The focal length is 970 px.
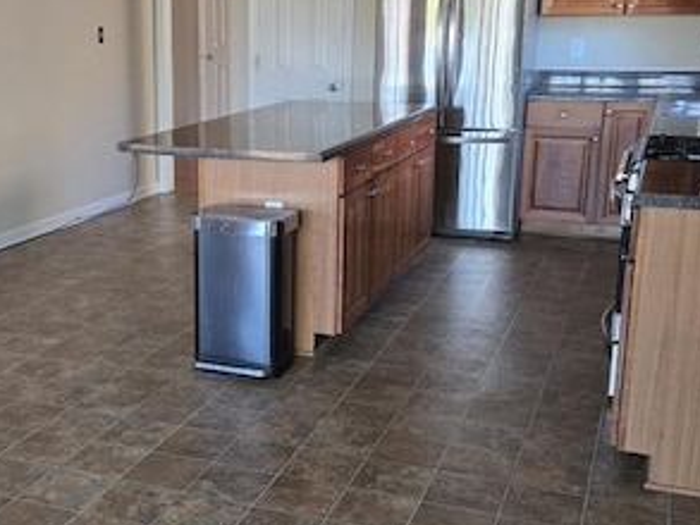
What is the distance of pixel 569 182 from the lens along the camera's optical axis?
20.2 ft

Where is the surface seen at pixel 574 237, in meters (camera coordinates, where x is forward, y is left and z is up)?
(6.27, -1.37, 0.16)

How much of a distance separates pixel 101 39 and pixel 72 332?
310cm

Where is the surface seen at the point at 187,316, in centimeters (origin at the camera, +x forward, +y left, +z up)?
(452, 77, -25)

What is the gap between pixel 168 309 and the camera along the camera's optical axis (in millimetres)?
4631

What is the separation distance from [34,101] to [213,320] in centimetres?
290

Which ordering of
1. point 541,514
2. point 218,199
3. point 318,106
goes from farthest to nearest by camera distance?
point 318,106 > point 218,199 > point 541,514

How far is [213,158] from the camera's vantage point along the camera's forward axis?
12.4 feet

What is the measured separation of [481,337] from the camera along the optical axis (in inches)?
171

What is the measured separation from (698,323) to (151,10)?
17.6ft

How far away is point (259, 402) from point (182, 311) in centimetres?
117

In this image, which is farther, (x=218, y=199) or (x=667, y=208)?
(x=218, y=199)

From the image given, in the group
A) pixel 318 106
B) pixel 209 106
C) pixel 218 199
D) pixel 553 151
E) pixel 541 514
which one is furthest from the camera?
pixel 209 106

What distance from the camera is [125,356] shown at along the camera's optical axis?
13.0 ft

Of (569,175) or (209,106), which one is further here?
(209,106)

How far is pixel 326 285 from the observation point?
13.1 ft

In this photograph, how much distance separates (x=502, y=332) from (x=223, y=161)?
1465 millimetres

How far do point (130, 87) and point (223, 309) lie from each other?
383 cm

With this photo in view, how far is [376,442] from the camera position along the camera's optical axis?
327 centimetres

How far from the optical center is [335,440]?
3.27 metres

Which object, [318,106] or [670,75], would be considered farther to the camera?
[670,75]

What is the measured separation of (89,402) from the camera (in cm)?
348

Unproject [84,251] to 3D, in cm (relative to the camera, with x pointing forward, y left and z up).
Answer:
(572, 161, 6)
